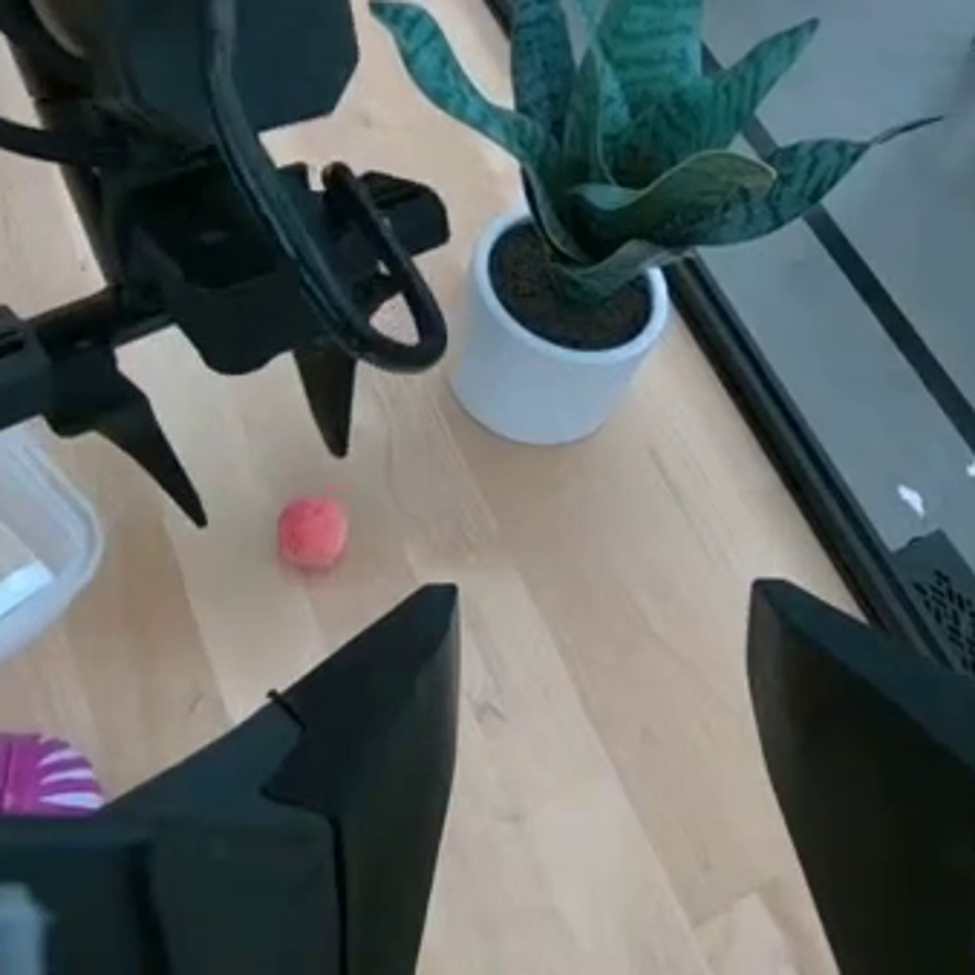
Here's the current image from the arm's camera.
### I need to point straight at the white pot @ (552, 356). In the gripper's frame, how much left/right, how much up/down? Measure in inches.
right by 0.2 inches; down by 1.8 inches

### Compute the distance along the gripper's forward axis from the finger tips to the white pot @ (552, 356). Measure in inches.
approximately 11.9 inches

